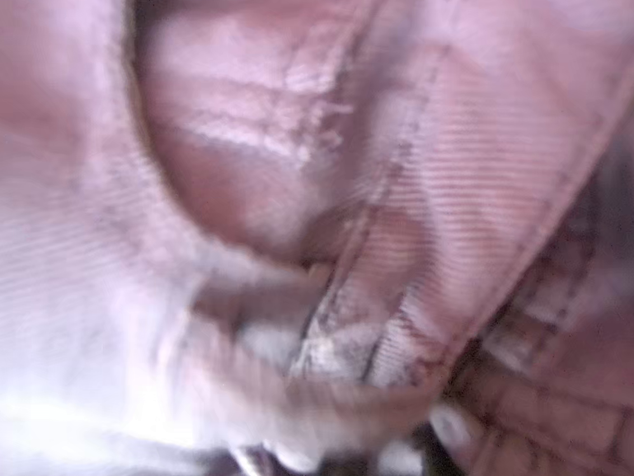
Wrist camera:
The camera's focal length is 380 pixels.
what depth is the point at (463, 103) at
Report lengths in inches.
2.8 inches
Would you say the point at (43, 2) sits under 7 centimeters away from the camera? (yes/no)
no
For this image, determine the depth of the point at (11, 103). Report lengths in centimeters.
8.9 centimeters
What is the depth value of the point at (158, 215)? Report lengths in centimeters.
8.4 centimeters
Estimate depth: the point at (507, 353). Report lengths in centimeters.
8.3 centimeters
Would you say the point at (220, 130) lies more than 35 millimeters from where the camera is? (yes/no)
yes
